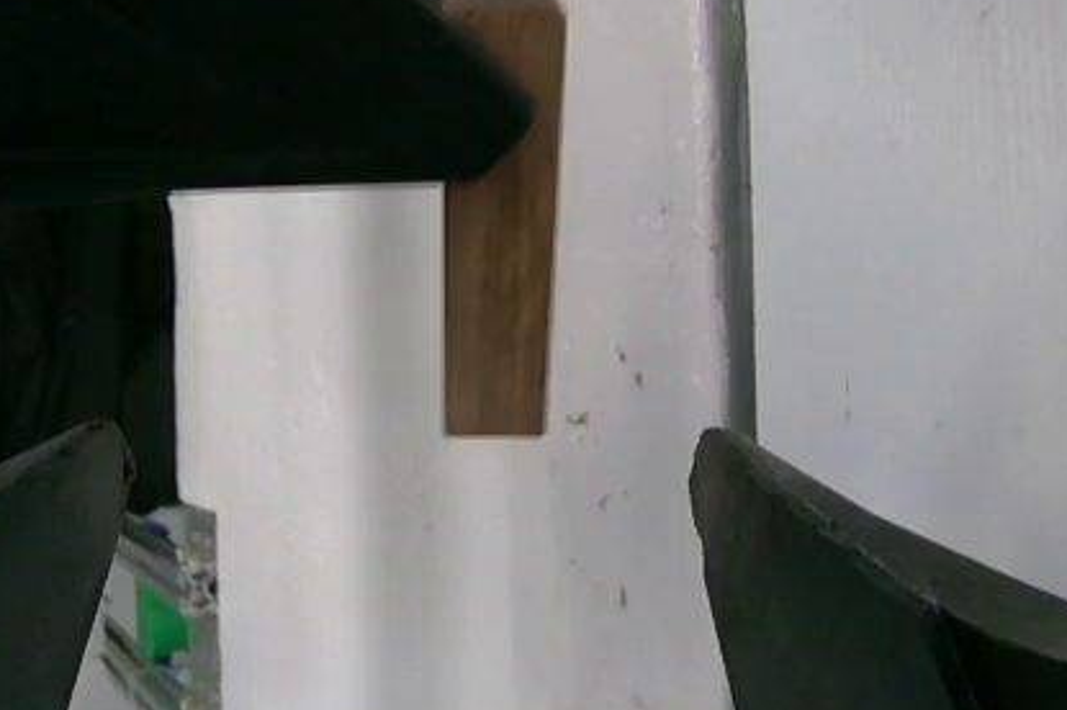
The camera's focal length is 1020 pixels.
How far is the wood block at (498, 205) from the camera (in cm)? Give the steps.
Actual size ≈ 1.4 cm
Edge pixels: (446, 205), (556, 205)
Apparent size = 556 - 446 = 110 px
Depth = focal length · actual size / apparent size = 1020 · 1.4 / 110 = 13.0 cm
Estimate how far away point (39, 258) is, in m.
0.981
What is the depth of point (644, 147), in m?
0.349
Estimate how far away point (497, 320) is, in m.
0.136
